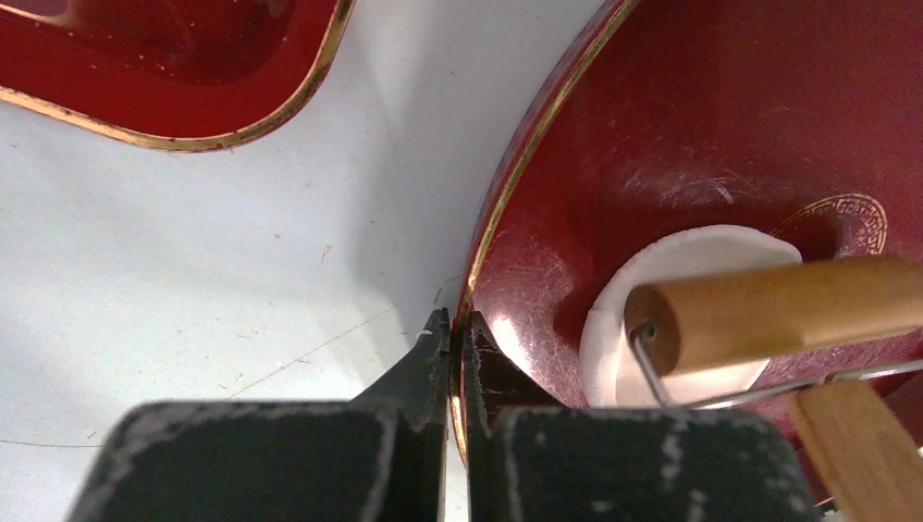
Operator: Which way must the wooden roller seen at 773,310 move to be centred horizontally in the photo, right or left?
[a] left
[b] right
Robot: a
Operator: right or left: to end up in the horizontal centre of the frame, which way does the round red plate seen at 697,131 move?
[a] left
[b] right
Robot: a
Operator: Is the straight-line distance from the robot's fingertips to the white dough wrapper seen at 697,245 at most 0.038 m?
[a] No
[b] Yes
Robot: a
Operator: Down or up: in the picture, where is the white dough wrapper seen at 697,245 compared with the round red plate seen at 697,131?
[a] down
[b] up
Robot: a
